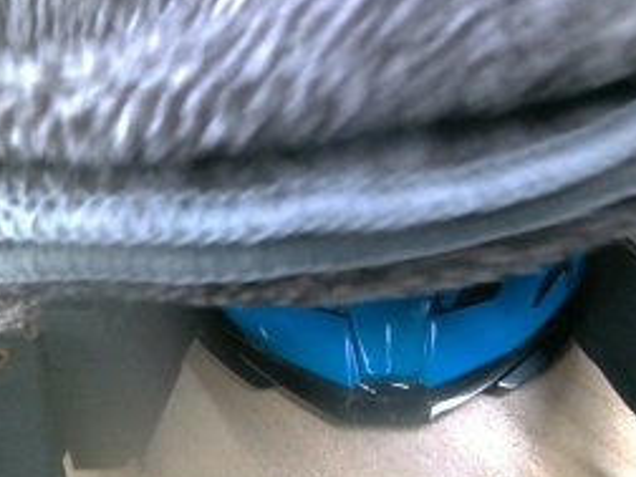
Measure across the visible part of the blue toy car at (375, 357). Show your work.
Real size ≈ 5.7 cm
Edge pixels: (244, 377), (569, 329)
Size in the image = √((569 - 244)² + (377 - 329)²) = 329 px
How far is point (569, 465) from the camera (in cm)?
9.1
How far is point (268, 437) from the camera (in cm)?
9.3
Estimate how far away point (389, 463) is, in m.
0.091
